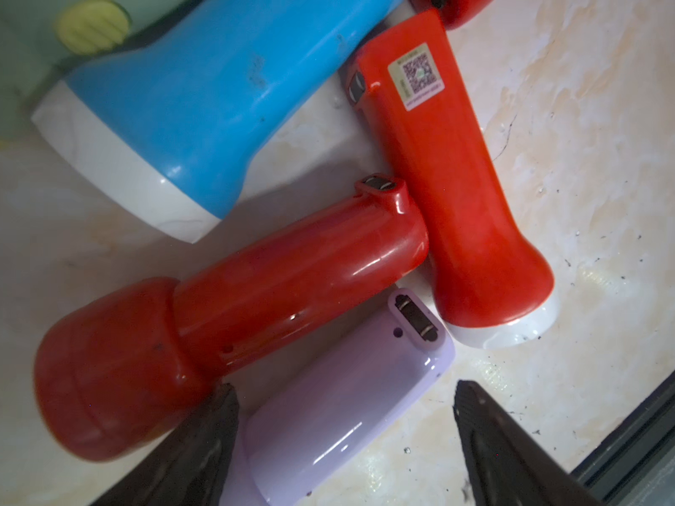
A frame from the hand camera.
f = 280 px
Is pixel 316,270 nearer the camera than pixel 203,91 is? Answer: nope
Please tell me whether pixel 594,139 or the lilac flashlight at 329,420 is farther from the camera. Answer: pixel 594,139
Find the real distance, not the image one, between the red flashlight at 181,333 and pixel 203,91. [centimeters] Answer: 6.3 centimetres
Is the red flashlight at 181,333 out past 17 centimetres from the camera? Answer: nope
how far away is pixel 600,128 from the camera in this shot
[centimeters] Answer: 15.3 centimetres
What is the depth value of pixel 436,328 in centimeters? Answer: 11.0 centimetres
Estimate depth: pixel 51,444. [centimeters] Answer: 11.6 centimetres
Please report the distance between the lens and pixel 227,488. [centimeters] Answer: 9.4 centimetres
